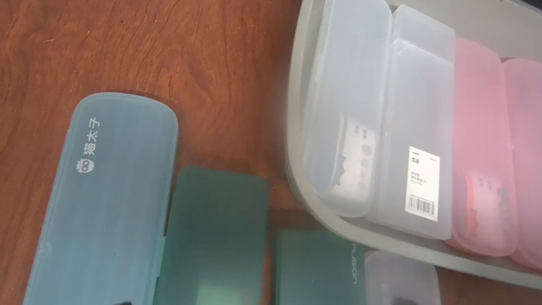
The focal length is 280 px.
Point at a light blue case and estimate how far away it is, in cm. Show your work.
Position in the image: (97, 263)
Edges: (40, 237), (159, 267)
Size in the image = sqrt((159 - 40)^2 + (267 - 237)^2) = 123 px
Actual size: about 7.7 cm
Depth = focal length * actual size / size in the image = 280 * 7.7 / 123 = 17.5 cm
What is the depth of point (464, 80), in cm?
29.0
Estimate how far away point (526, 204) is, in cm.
26.5
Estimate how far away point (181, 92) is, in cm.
24.0
